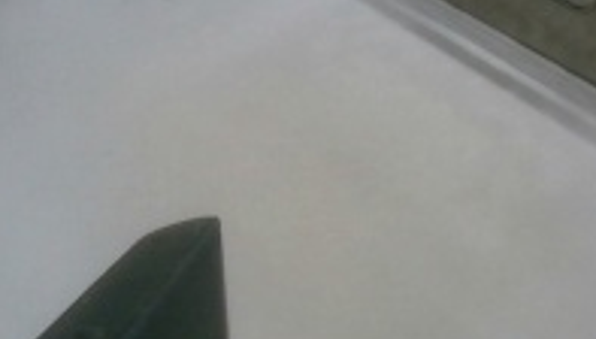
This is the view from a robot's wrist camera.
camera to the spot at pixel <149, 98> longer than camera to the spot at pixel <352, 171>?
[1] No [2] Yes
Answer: 2
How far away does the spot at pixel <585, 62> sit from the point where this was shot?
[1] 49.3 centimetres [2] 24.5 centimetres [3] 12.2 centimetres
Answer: 2
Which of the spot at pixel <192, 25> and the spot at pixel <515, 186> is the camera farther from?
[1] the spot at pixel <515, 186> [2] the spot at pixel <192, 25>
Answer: 2
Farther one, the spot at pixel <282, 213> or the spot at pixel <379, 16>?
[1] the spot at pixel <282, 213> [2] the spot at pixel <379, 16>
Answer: 2
